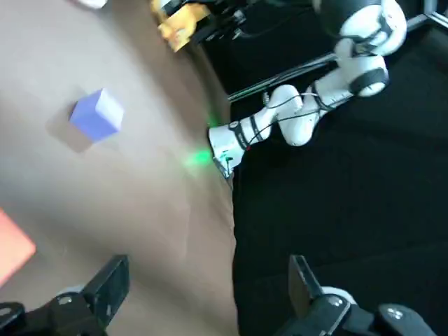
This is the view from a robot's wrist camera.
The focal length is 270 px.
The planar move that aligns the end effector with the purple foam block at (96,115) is 8 in left and 4 in up.
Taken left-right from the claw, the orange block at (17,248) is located 8 in left.
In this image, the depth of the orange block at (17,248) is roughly 11 in.
